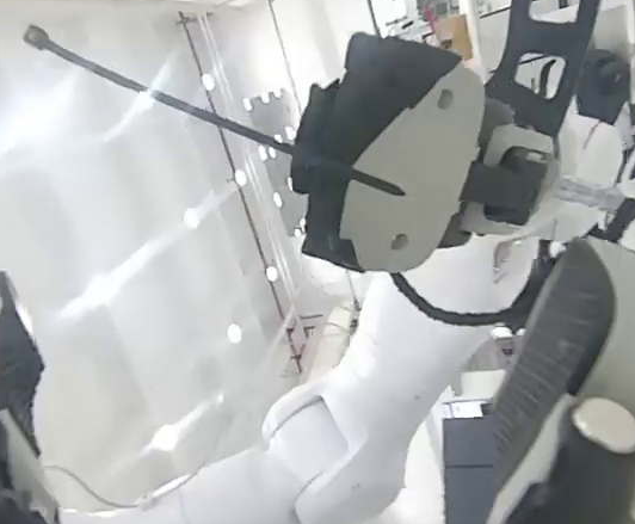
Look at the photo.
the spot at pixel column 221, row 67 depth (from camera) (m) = 7.392
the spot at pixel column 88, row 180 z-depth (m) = 5.250
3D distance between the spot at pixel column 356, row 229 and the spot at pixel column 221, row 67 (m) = 7.902
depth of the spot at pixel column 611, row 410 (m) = 0.077
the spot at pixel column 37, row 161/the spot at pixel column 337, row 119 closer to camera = spot at pixel column 337, row 119
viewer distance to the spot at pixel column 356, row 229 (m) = 0.140
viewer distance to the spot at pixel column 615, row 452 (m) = 0.073
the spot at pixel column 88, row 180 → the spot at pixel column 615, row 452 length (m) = 5.780
